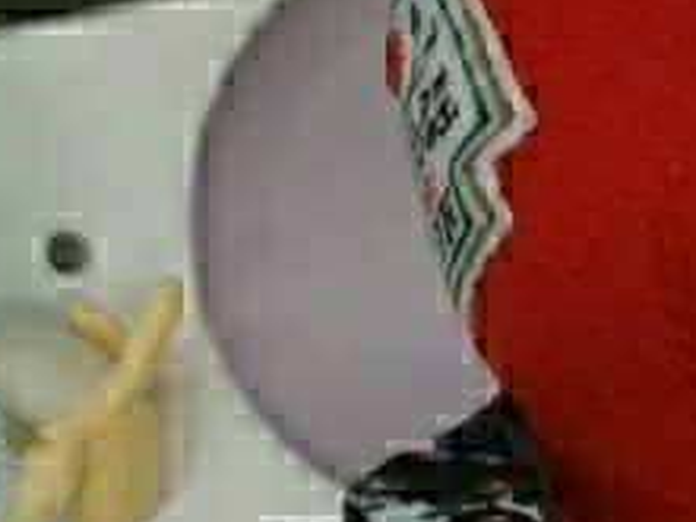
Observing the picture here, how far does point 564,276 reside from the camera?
13.0 centimetres

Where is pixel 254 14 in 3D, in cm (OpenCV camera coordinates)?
(-3.7, -9.9, 40.1)

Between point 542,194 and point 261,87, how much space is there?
278 millimetres

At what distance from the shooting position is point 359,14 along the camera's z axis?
393mm

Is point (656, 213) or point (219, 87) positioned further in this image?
point (219, 87)

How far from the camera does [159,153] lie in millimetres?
405

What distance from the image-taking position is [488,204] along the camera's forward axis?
0.452 ft

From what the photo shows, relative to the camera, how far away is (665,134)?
12.5 cm

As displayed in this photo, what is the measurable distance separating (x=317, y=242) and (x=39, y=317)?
0.115 meters

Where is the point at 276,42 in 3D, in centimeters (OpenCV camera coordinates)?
(-2.8, -8.6, 39.3)

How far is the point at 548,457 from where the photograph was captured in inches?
5.33

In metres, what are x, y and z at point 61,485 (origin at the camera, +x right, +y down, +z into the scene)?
(-0.107, 0.085, 0.393)

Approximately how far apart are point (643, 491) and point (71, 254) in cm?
32.2

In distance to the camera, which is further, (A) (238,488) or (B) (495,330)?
(A) (238,488)

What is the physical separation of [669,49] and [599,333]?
40mm

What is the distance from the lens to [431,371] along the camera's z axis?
1.316 feet

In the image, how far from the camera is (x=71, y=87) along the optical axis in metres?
0.406

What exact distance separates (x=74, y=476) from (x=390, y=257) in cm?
14.7

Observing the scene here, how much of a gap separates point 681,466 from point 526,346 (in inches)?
1.04

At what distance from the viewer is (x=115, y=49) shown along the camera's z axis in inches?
15.86

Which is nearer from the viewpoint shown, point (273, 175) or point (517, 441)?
point (517, 441)
